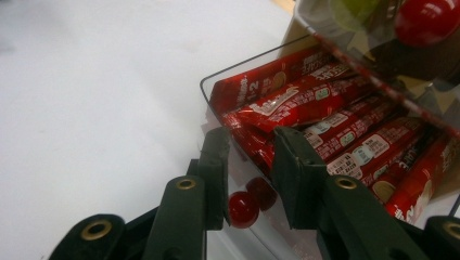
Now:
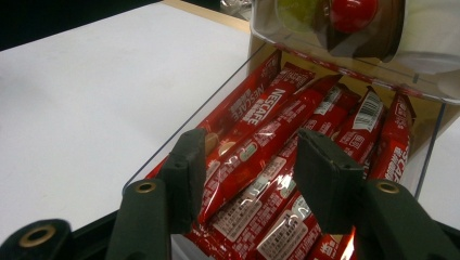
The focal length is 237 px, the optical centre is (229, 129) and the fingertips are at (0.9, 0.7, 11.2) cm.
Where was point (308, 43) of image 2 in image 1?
[355, 46]
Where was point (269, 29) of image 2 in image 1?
[315, 17]
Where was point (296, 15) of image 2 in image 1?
[351, 7]
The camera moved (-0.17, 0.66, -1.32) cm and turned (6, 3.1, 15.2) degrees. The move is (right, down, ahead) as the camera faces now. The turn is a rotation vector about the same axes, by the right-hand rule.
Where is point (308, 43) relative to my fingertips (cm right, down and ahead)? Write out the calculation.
Same point in image 1: (355, 46)
Lens distortion: small
With the camera's turn undone = (355, 46) rotated by (-6, -3.1, -15.2) degrees = (314, 48)
Parallax in x = 314 - 308 = 6 px, too small to triangulate
Depth: about 13.3 cm
Right of the camera = (x - centre x) * depth / focal length = (308 - 229) * 13.3 / 237 = 4.4 cm
Down from the camera = (y - centre y) * depth / focal length = (43 - 129) * 13.3 / 237 = -4.8 cm
From the fingertips = (right, down, depth) - fingertips = (4.4, -4.8, 13.3) - (0.9, 0.7, 11.2) = (3.5, -5.5, 2.1) cm
Would the fingertips close on that exact spot? no
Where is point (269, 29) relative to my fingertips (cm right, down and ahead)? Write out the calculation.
Same point in image 1: (315, 17)
Lens distortion: small
With the camera's turn undone = (315, 17) rotated by (-6, -3.1, -15.2) degrees = (270, 32)
Parallax in y = 32 - 29 = 3 px, too small to triangulate
Depth: about 14.1 cm
Right of the camera = (x - centre x) * depth / focal length = (269 - 229) * 14.1 / 237 = 2.4 cm
Down from the camera = (y - centre y) * depth / focal length = (29 - 129) * 14.1 / 237 = -5.9 cm
From the fingertips = (right, down, depth) - fingertips = (2.4, -5.9, 14.1) - (0.9, 0.7, 11.2) = (1.5, -6.6, 2.9) cm
Would the fingertips close on that exact spot? no
